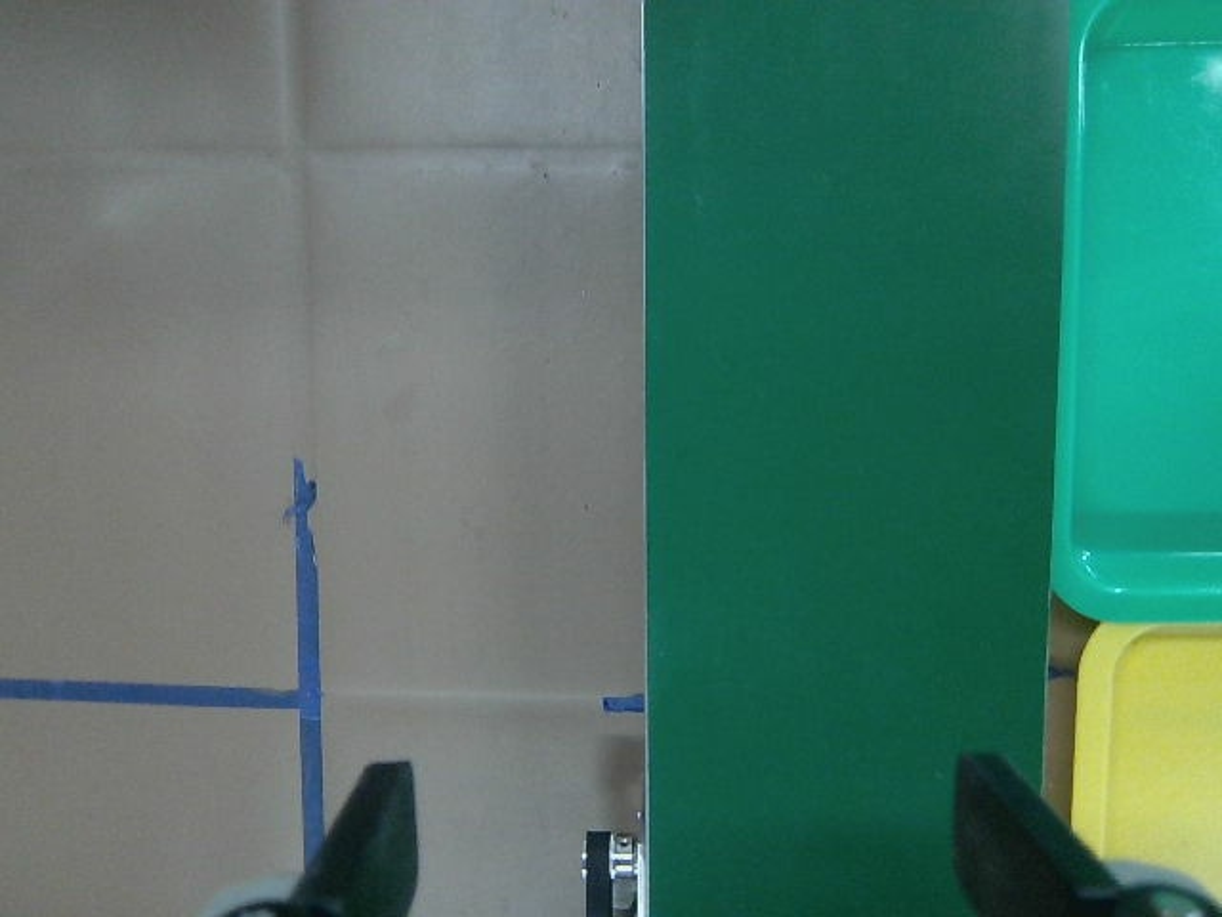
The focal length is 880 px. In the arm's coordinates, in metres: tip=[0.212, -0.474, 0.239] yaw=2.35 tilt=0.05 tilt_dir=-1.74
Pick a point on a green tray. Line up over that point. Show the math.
Green tray: at (1138, 421)
Where the gripper would land: (663, 594)
Offset right in the image ≈ 0.209 m
Offset up in the image ≈ 0.059 m
Image right, in the arm's axes = (cos(yaw), sin(yaw)) = (cos(2.35), sin(2.35)) = (-0.703, 0.711)
Image up, in the arm's axes = (-sin(yaw), cos(yaw)) = (-0.711, -0.703)
Move = offset right × image right + offset up × image up = 0.209 × (-0.703, 0.711) + 0.059 × (-0.711, -0.703) = (-0.189, 0.107) m
Goal = tip + move = (0.212, -0.474) + (-0.189, 0.107) = (0.023, -0.367) m
Distance to move = √((-0.189)² + 0.107²) = 0.217 m
Lined up already (within 0.02 m)? 0.217 ≥ 0.02, so no
